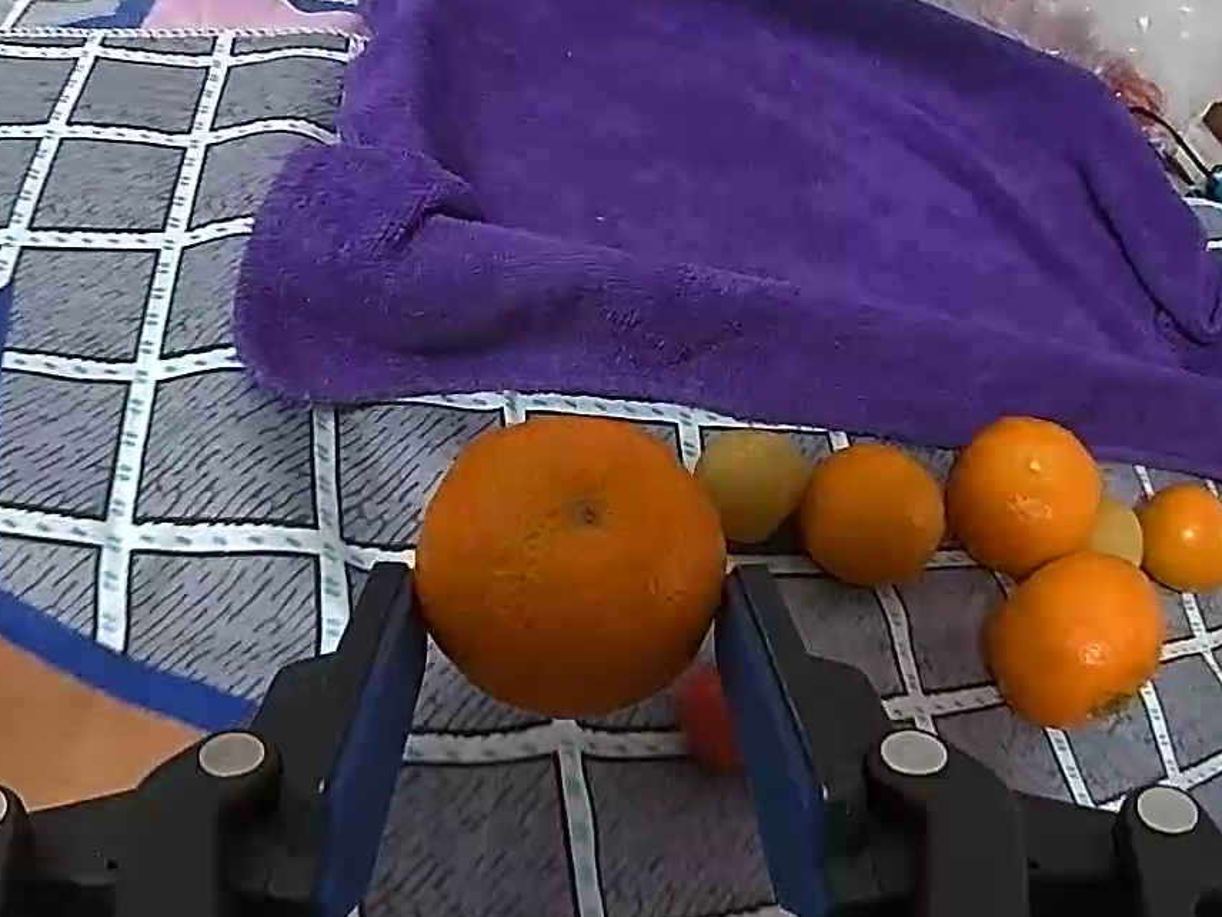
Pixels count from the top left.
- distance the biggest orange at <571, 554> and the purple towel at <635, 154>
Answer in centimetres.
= 18.1
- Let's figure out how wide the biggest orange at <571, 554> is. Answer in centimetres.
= 3.9
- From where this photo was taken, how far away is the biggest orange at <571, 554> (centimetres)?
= 10.1
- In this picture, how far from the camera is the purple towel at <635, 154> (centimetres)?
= 25.9
